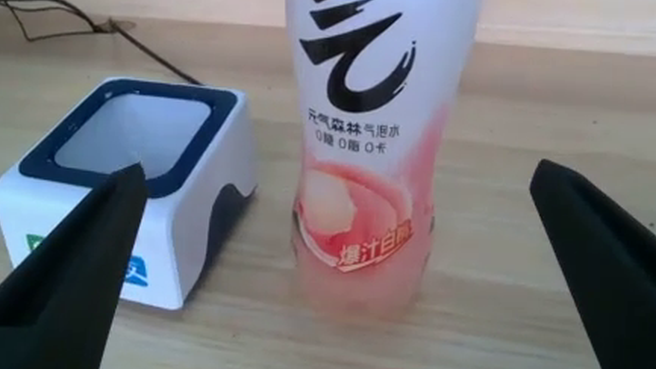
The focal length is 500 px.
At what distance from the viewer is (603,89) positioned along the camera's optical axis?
452mm

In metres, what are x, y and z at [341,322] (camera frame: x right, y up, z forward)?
(0.006, -0.069, 0.241)

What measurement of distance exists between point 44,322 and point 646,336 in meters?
0.097

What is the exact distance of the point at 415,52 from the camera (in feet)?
0.516

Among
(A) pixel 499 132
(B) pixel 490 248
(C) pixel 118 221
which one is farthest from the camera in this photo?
(A) pixel 499 132

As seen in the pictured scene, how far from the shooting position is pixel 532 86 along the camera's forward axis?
45.0 centimetres

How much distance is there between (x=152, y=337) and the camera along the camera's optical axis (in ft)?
0.759

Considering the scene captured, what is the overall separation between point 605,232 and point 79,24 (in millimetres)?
620

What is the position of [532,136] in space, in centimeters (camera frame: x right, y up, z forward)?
(15.5, 3.6, 38.1)

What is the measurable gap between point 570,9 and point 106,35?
19.47 inches

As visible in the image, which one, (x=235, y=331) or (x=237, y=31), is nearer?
(x=235, y=331)

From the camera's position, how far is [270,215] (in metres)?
0.298

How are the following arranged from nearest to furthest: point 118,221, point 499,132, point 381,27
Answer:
point 118,221 → point 381,27 → point 499,132

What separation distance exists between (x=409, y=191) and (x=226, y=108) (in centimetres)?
11.9

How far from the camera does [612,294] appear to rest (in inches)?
3.62

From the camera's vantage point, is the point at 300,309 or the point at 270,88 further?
the point at 270,88

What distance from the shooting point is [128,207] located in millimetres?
106

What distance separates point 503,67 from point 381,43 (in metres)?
0.363

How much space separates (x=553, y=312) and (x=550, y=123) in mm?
198

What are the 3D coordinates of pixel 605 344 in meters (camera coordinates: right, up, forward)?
(0.052, -0.030, 0.093)

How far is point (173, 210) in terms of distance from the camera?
212 mm

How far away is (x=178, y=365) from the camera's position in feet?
0.723
